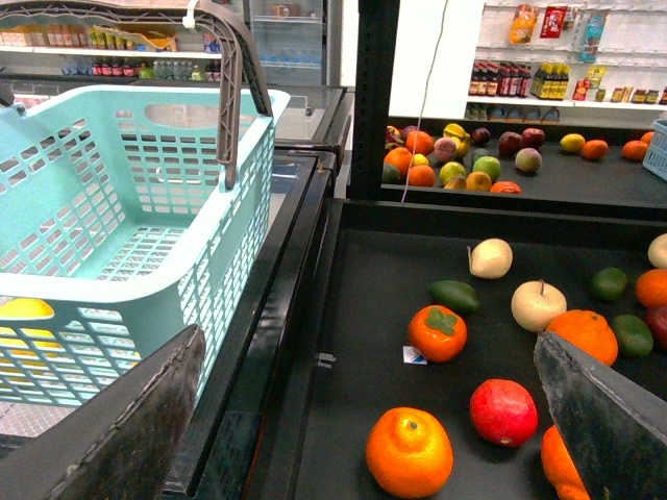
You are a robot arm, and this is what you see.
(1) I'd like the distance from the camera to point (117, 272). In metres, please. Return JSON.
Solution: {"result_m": 0.52}
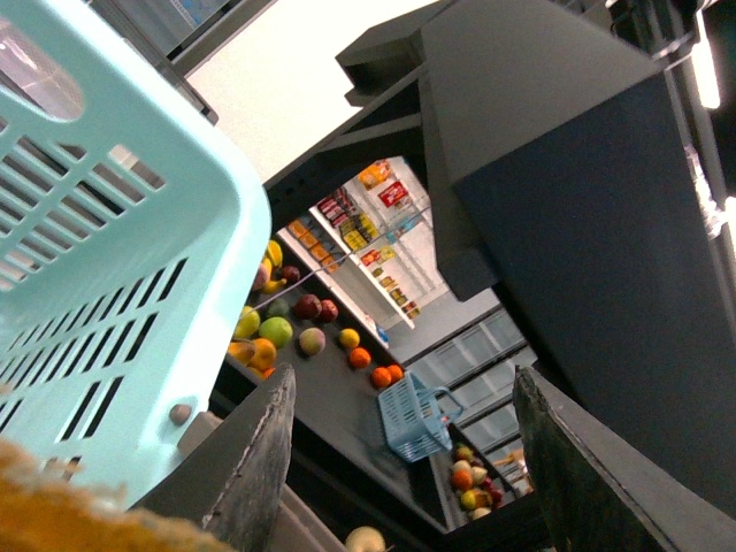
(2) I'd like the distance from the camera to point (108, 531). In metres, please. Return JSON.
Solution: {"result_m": 0.06}
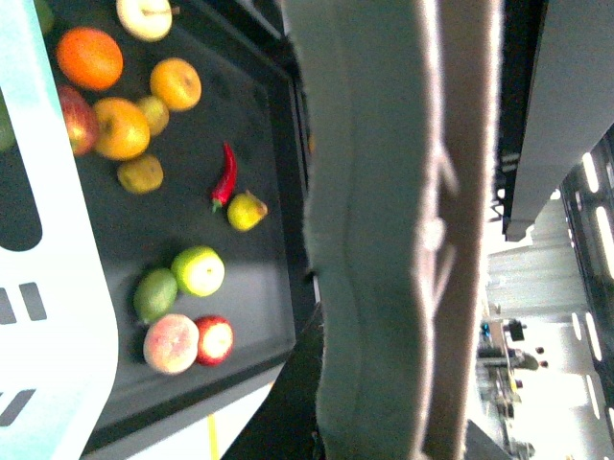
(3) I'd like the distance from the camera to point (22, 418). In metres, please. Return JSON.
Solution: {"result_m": 0.19}
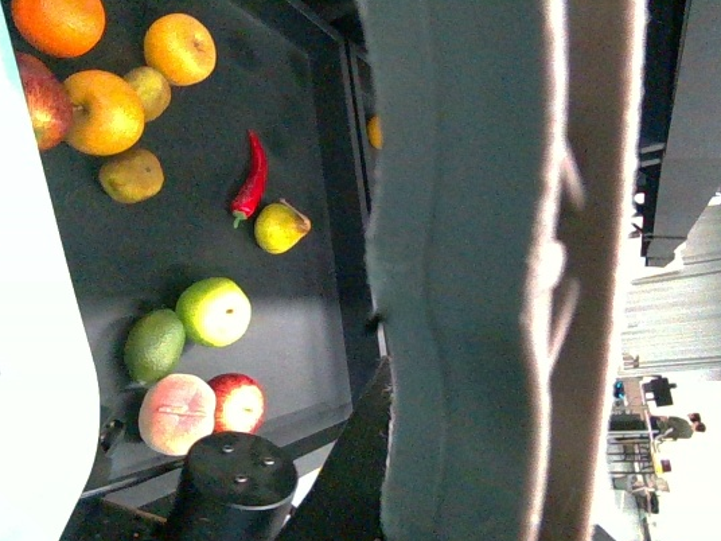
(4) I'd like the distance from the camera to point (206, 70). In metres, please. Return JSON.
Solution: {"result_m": 0.63}
